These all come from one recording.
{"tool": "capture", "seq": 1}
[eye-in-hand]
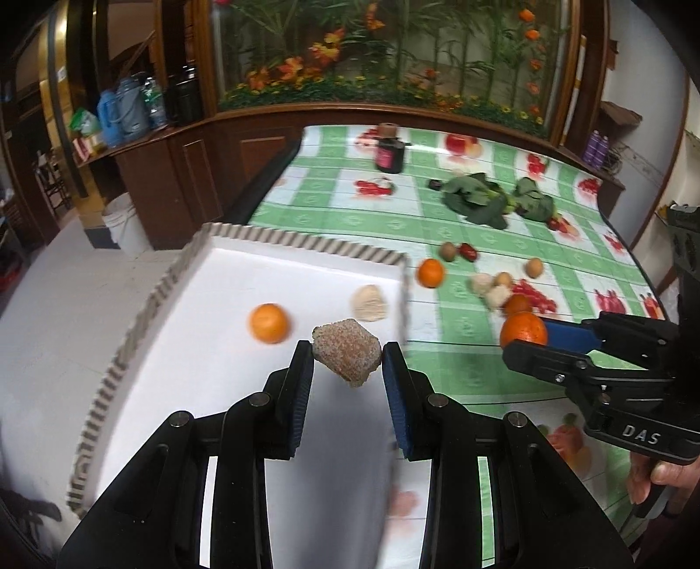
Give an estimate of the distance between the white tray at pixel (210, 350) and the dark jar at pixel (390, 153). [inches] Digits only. 16.6
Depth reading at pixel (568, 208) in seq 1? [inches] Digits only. 17.9
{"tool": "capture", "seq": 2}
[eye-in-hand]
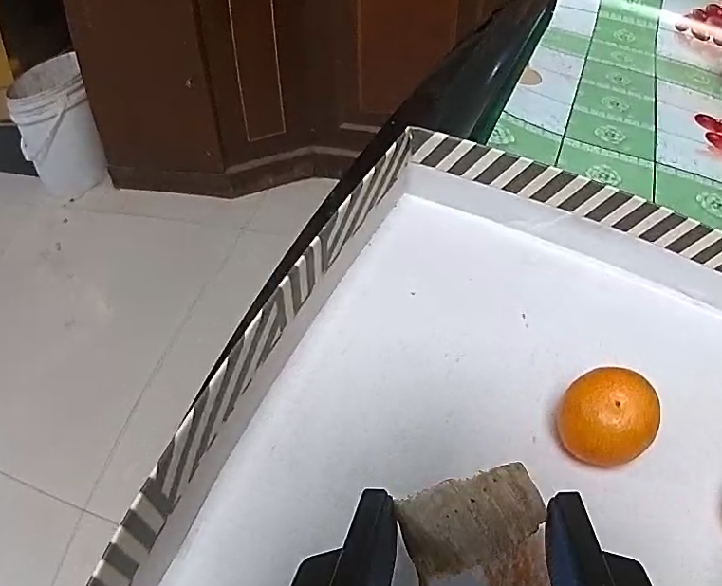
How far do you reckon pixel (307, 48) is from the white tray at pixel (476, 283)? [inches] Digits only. 50.6
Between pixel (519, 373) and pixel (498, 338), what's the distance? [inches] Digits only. 0.7
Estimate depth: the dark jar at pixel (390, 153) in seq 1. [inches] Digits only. 17.3
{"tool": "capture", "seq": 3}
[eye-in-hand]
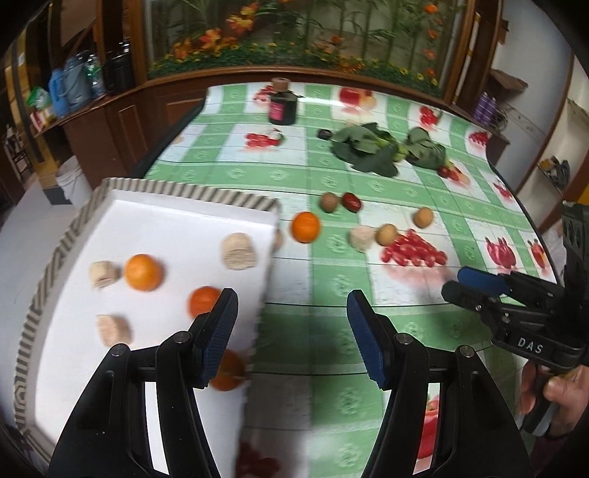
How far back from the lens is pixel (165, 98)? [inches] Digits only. 36.4
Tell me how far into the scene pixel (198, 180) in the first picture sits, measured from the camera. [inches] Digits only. 46.9
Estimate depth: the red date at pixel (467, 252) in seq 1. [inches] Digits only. 12.1
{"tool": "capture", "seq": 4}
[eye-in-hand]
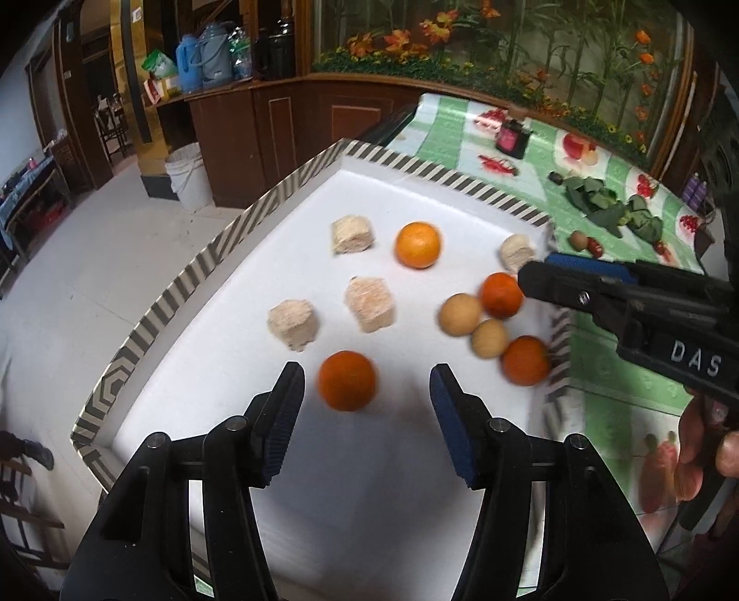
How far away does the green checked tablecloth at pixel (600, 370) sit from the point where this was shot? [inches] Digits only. 6.6
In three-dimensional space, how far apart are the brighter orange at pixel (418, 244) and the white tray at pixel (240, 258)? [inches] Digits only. 4.9
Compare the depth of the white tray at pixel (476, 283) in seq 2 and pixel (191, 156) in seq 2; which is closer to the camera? white tray at pixel (476, 283) in seq 2
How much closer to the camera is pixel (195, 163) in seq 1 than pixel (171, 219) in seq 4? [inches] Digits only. 12.7
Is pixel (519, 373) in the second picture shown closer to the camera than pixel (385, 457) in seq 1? no
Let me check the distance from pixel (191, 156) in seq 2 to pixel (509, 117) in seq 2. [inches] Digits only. 50.3
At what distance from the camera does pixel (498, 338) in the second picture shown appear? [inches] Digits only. 8.6
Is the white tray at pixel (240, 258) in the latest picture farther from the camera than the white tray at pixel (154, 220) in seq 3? no
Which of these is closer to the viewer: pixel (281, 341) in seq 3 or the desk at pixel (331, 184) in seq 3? pixel (281, 341) in seq 3
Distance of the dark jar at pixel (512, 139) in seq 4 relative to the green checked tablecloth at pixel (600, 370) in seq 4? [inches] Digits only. 15.5
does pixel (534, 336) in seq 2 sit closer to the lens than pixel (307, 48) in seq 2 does yes
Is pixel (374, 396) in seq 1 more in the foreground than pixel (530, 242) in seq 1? yes
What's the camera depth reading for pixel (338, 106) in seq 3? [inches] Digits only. 17.9
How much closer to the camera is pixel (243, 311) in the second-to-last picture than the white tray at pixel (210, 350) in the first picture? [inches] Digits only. 1.3
